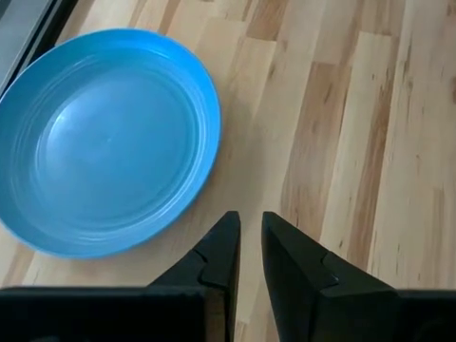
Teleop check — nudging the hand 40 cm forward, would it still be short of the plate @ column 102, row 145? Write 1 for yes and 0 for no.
0
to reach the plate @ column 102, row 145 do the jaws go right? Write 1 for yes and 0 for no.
0
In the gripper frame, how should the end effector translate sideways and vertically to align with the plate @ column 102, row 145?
14.6 cm to the left / 2.9 cm down
